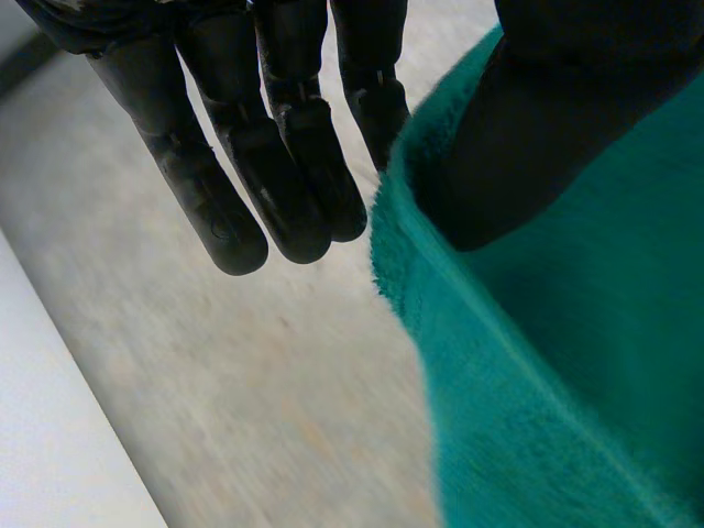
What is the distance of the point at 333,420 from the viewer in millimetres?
569

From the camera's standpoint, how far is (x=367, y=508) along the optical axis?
0.523 m

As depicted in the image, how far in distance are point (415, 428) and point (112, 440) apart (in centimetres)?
44.6

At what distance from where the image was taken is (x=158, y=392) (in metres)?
0.647

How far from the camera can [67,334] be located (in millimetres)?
721

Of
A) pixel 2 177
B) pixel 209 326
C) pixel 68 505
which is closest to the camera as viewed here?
pixel 68 505

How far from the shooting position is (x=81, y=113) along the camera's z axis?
2.882 ft

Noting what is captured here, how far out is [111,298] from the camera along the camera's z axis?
0.722 meters

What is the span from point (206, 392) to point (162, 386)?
3.03 inches

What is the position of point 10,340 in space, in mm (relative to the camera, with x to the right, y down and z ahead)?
(-516, 110, 644)

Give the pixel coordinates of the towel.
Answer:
[550, 386]

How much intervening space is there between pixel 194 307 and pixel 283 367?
0.182 meters

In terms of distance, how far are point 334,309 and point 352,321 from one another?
0.107 feet

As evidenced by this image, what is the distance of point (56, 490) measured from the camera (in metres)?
0.530

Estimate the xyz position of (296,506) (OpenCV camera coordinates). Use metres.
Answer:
(-0.072, 0.304, 0.545)

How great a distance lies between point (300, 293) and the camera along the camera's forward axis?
0.640 meters

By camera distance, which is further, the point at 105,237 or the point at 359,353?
the point at 105,237

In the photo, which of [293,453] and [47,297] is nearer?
[293,453]
